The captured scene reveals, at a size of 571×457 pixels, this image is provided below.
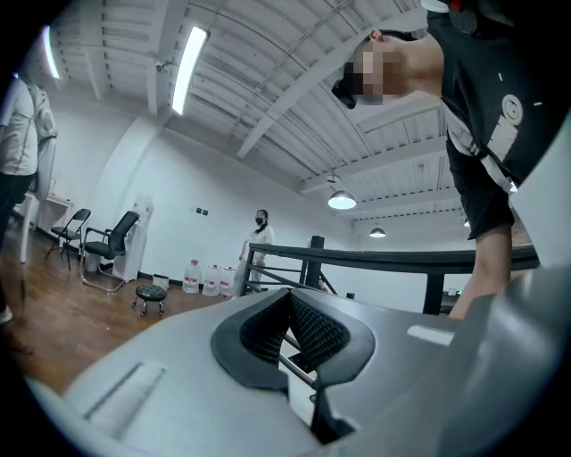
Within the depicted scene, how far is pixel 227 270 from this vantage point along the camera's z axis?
2.191 meters

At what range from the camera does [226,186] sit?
7.920 ft

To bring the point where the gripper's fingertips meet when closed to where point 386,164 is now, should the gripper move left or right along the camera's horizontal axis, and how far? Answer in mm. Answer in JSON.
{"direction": "right", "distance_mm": 1697}

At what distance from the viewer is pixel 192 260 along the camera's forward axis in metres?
1.984

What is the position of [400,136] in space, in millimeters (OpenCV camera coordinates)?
(1803, -1424, 1556)

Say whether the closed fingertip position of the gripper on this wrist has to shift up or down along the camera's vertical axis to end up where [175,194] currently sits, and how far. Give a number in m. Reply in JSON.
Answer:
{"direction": "up", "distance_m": 0.563}

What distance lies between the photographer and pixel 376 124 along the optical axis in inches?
55.17

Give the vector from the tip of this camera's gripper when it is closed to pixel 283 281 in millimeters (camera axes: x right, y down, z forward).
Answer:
(-38, 323, 741)

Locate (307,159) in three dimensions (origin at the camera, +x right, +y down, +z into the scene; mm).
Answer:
(421, -1407, 2726)

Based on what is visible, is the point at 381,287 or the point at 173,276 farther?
the point at 381,287

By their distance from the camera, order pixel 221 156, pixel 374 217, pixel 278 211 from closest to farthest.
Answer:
pixel 221 156 → pixel 278 211 → pixel 374 217

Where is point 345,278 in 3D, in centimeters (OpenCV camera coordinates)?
(237.3, 222.9, 507.4)

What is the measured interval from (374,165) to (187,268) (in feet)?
11.836

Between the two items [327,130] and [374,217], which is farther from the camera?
[374,217]

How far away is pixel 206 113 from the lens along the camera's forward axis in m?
1.781

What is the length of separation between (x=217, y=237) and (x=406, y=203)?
4.568 metres

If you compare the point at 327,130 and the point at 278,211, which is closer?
the point at 327,130

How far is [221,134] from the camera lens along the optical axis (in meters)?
2.291

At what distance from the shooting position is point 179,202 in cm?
189.8

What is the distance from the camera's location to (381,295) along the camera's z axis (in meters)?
3.932

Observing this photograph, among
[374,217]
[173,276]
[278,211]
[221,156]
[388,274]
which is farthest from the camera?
[374,217]

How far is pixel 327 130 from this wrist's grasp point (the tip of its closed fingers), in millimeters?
2518

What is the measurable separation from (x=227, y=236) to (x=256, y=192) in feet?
3.646

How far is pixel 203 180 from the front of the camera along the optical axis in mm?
2153

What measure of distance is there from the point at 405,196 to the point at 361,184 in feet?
4.422

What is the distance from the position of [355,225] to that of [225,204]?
503.6 cm

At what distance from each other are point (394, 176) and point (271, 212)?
9.651 ft
